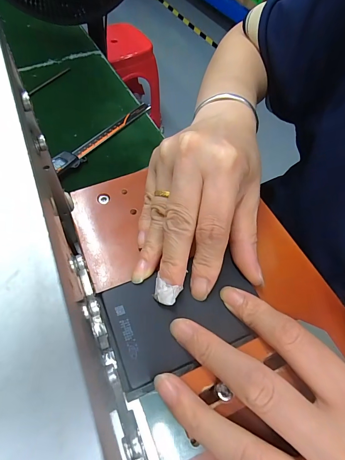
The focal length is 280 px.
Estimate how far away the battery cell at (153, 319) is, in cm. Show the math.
Endpoints: (115, 341), (255, 292)
Physical size ≈ 8.8 cm
Apparent size = √((255 − 115)² + (341 − 292)²) = 148 px
Distance = focal length × physical size / apparent size = 280 × 8.8 / 148 = 16.6 cm
